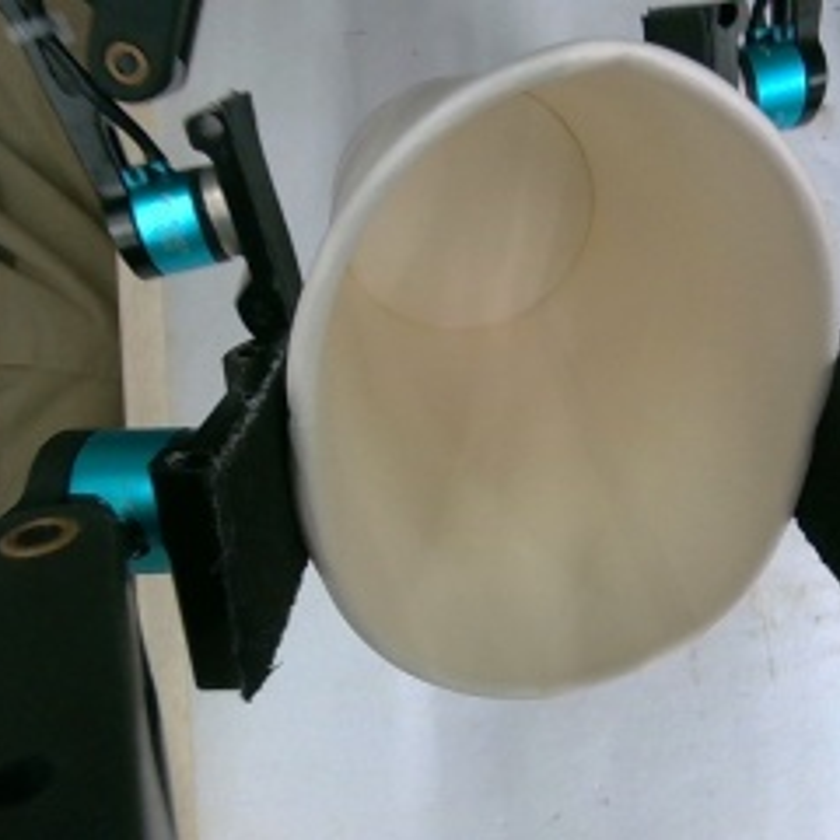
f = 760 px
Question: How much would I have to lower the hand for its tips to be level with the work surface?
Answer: ~111 mm

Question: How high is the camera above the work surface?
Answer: ~222 mm

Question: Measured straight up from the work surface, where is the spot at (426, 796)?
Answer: ~0 mm

